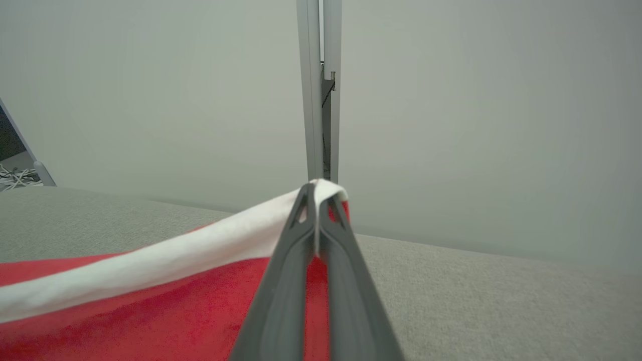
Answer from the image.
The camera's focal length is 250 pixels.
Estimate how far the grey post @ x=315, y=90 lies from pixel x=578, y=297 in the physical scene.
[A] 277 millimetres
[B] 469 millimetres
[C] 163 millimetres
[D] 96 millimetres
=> [B]
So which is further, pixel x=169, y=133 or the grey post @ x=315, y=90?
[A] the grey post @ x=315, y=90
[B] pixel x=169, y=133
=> [B]
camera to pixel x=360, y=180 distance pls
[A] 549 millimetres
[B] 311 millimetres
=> [A]
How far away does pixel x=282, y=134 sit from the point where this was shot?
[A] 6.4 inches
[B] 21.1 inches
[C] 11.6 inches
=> [B]
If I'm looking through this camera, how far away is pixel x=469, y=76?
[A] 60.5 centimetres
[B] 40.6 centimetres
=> [B]
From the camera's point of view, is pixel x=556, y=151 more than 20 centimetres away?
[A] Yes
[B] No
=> [A]
